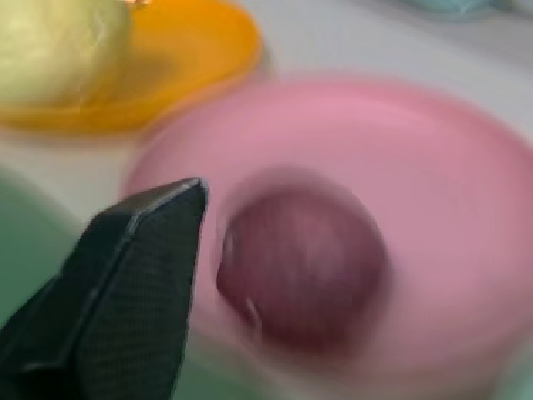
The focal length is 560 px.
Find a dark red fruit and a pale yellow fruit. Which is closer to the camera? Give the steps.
Dark red fruit: at (303, 265), depth ≈ 18.3 cm
Pale yellow fruit: at (41, 37), depth ≈ 26.6 cm
Compare the depths: 18.3 < 26.6
Answer: dark red fruit
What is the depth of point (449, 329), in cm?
19.6
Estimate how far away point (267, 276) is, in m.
0.183
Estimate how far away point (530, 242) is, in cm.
23.1
